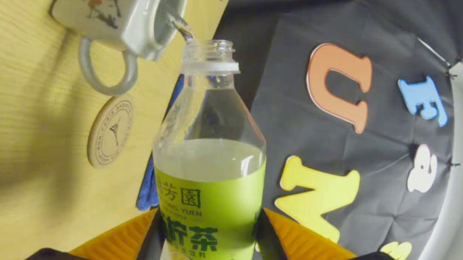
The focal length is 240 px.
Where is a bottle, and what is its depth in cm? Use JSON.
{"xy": [208, 152], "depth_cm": 10.7}
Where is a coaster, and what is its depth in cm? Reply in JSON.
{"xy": [110, 130], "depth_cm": 26.1}
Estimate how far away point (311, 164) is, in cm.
69.3
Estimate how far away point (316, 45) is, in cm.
83.8
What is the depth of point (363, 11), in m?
0.936
